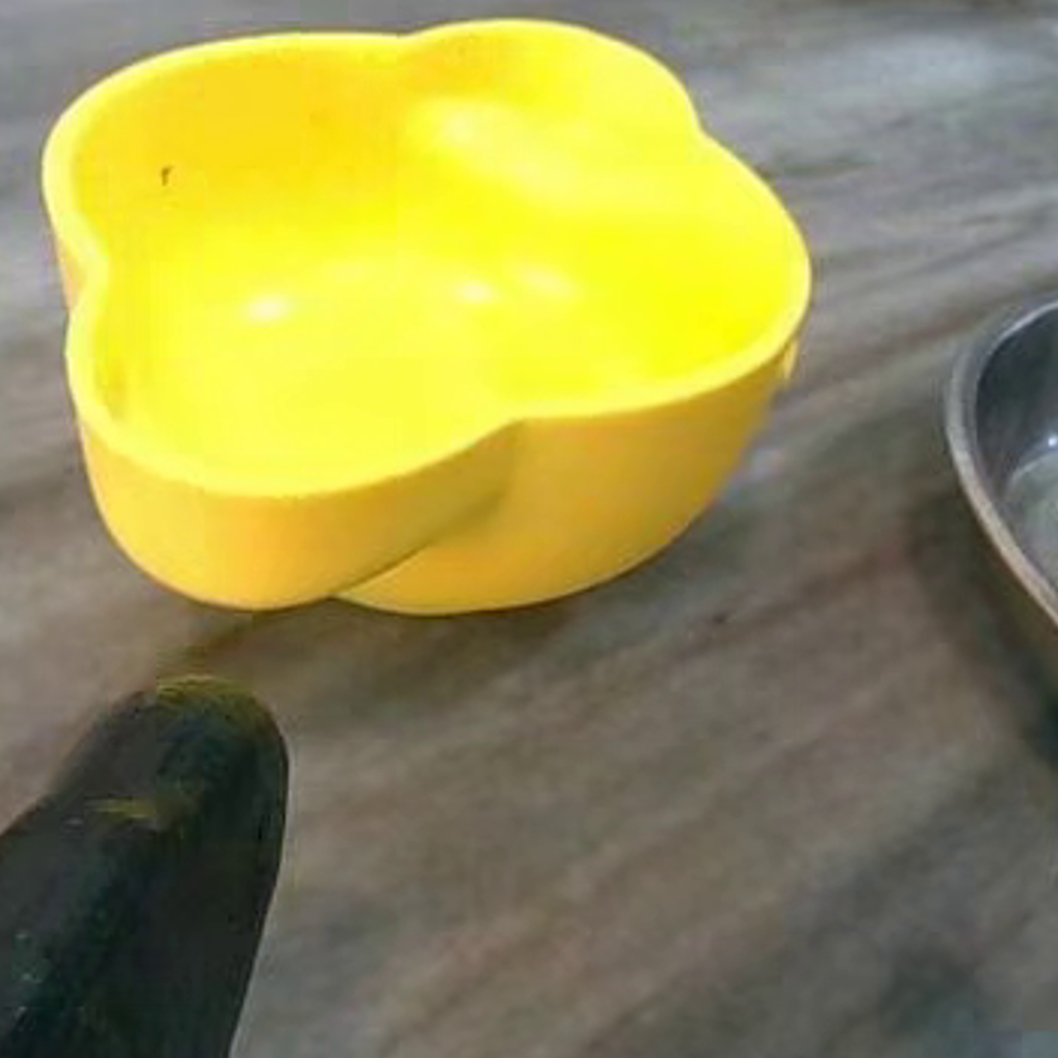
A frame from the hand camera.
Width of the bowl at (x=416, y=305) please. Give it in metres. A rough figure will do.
0.10 m
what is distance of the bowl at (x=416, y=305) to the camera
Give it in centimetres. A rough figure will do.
22 cm
